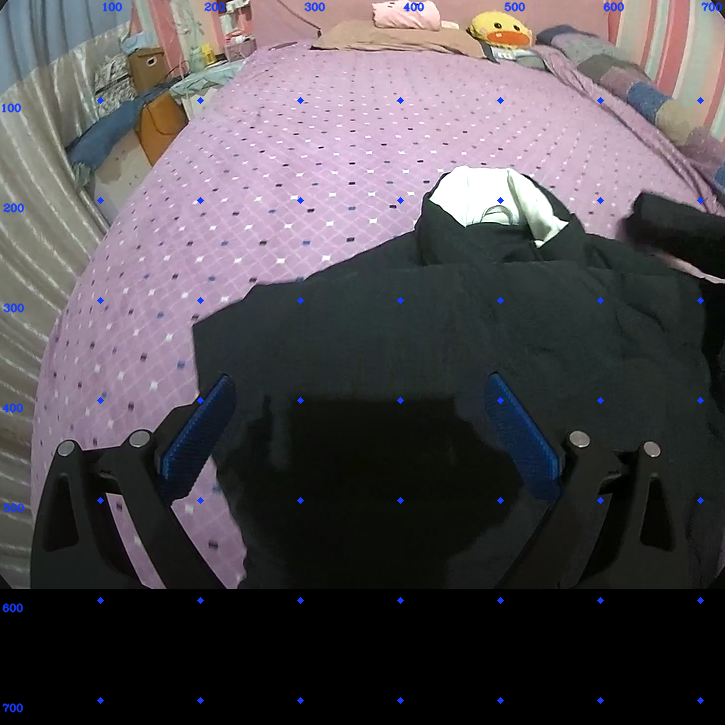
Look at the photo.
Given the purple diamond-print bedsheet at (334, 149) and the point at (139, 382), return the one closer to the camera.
the point at (139, 382)
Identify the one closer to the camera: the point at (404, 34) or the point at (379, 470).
the point at (379, 470)
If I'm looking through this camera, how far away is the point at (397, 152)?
~40.5 cm
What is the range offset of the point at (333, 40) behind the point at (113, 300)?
~55.6 cm
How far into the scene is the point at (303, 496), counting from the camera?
~13.6 cm
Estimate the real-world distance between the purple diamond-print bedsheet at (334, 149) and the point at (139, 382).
~39.4 cm
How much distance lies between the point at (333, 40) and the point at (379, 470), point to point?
~125.9 cm
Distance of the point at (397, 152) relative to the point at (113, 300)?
~43.4 cm
